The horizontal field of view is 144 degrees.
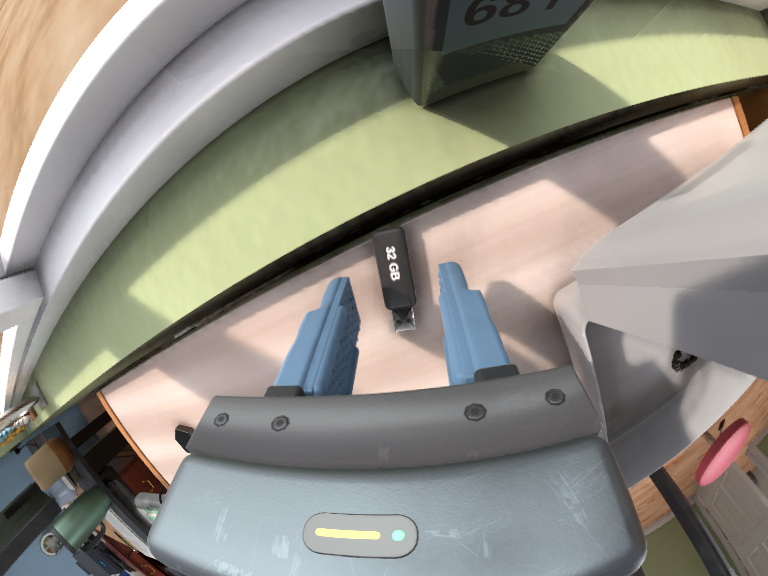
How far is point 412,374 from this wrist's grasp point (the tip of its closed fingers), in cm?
6.1

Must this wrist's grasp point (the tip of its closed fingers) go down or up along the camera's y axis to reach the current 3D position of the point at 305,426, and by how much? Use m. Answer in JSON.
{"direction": "down", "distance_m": 0.027}

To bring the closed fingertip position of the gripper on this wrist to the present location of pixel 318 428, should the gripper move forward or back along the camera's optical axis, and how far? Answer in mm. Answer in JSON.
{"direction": "back", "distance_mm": 93}

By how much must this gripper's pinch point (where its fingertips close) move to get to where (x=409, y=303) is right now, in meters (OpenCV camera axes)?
(0.007, 0.005, 0.011)

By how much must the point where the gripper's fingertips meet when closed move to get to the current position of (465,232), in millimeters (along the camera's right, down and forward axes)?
(38, -33, 7)

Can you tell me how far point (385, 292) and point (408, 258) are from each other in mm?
22

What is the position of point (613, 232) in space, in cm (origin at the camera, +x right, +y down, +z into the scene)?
(8.2, -2.0, 8.6)

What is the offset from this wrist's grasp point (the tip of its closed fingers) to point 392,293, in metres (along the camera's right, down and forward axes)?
(-0.002, 0.000, 0.010)

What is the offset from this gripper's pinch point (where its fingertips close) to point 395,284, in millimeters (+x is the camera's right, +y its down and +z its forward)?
(-1, -5, 9)

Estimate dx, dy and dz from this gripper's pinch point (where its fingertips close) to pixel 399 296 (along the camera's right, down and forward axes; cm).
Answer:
(0.2, 0.1, 1.0)

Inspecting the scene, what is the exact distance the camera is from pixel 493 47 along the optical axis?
0.262 ft

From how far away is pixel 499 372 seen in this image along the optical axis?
0.245 feet

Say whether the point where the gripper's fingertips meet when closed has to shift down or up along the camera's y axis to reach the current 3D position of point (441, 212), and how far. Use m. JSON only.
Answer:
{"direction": "up", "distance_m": 0.044}

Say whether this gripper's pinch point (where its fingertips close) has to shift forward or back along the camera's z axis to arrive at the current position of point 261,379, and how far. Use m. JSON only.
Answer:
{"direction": "forward", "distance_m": 0.045}

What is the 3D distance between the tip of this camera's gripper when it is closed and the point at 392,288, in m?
0.010

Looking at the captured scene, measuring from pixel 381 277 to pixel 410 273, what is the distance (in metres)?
0.016

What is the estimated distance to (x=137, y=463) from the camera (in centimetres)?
137.8

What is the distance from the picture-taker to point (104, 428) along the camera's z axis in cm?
152.4

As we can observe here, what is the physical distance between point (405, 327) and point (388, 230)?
55mm

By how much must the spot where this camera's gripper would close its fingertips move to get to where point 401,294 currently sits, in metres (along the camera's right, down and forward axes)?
(0.003, 0.000, 0.010)
